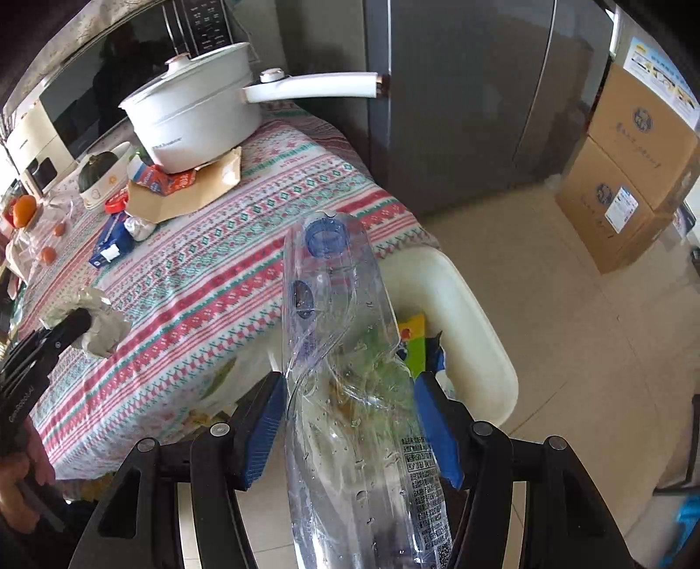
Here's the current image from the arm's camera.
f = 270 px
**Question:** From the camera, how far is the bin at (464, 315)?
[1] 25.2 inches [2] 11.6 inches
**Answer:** [2]

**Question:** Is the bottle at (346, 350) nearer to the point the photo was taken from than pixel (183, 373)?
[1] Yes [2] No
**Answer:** [1]

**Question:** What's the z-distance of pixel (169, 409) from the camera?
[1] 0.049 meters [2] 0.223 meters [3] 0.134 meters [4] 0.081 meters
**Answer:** [2]

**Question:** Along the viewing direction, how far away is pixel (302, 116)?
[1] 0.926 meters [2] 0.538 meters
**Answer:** [2]

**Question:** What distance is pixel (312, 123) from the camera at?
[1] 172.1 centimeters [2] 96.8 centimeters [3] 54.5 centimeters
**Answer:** [3]

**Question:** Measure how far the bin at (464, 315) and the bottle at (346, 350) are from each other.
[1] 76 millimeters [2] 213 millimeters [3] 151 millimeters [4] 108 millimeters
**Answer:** [2]

